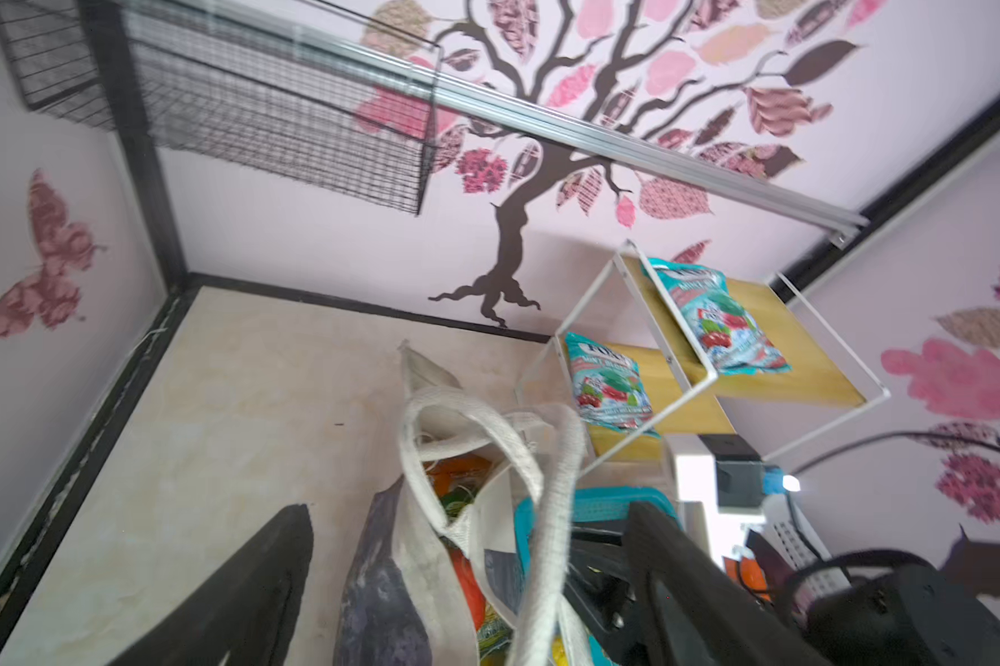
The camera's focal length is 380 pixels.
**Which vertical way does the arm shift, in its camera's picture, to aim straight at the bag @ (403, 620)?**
That's a move down.

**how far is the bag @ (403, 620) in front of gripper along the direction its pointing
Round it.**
Estimated 0.11 meters.

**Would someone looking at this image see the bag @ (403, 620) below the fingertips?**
Yes.

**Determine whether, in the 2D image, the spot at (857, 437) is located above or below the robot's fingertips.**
In the 2D image, the spot at (857, 437) is above the robot's fingertips.

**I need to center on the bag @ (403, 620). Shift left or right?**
Hmm, left.

